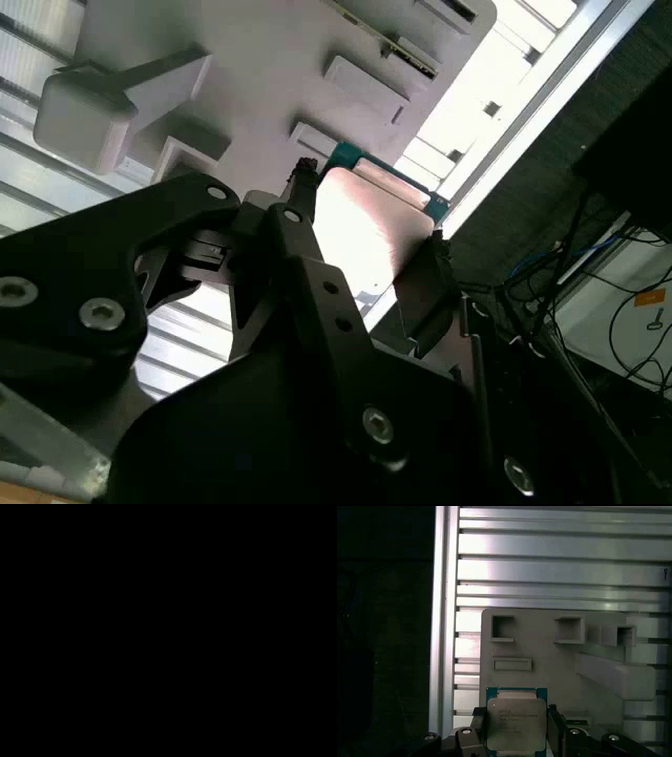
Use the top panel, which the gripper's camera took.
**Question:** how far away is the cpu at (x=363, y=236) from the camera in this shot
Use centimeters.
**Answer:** 15.4 cm

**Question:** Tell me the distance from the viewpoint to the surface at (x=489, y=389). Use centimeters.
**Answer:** 8.3 cm

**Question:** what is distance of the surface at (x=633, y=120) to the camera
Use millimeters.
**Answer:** 1024 mm

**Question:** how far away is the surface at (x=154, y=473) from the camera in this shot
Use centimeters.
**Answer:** 5.0 cm

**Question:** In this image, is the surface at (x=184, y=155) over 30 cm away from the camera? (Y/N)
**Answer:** N

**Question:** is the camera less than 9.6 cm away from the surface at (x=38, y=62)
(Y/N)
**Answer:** N

